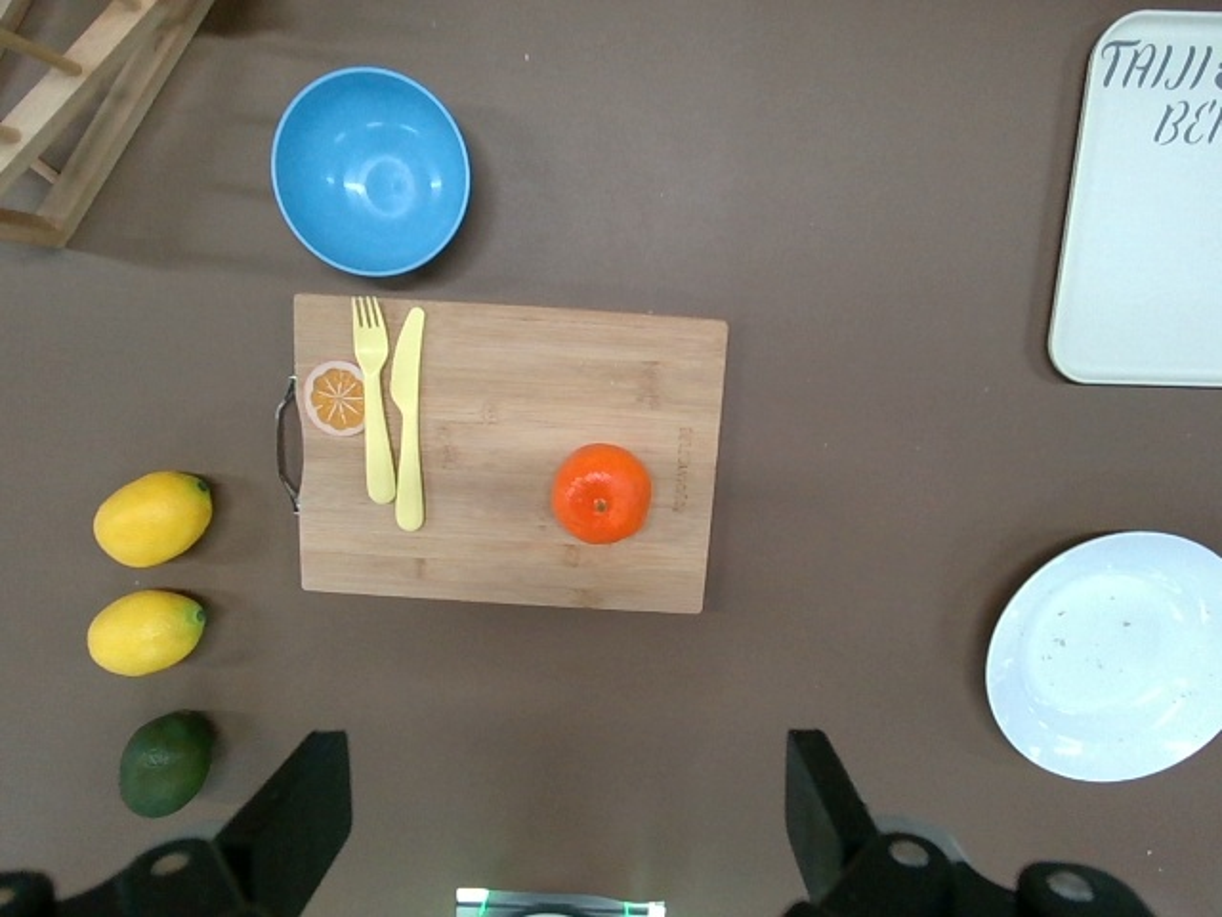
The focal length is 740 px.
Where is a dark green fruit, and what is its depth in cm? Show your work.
Pixel: (167, 755)
Opposite edges: (156, 816), (174, 713)
Apparent size = sqrt((174 - 156)^2 + (816 - 713)^2) = 105 px
True size ≈ 8.1 cm
Depth = focal length * true size / apparent size = 740 * 8.1 / 105 = 57.1 cm
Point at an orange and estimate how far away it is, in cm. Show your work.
Pixel: (600, 486)
Opposite edges: (602, 444), (602, 543)
Apparent size = 543 - 444 = 99 px
True size ≈ 7.4 cm
Depth = focal length * true size / apparent size = 740 * 7.4 / 99 = 55.3 cm
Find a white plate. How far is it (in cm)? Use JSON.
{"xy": [1104, 650], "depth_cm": 62.5}
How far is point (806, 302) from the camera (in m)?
0.571
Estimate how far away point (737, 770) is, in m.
0.650
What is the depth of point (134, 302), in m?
0.561
